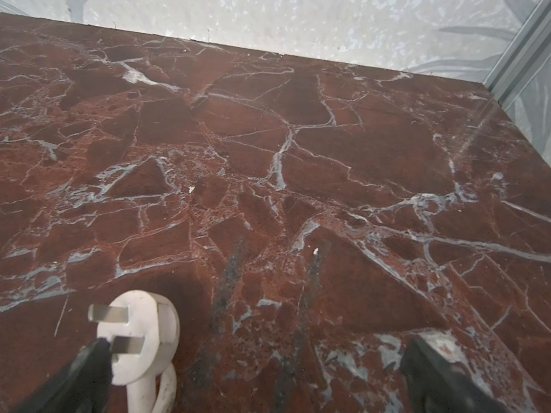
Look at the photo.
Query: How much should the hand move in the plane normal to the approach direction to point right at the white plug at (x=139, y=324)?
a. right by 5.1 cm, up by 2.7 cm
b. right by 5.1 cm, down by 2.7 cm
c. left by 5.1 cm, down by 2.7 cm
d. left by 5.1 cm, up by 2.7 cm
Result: c. left by 5.1 cm, down by 2.7 cm
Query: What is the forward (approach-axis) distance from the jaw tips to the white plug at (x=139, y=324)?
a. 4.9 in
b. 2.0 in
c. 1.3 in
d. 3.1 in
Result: c. 1.3 in
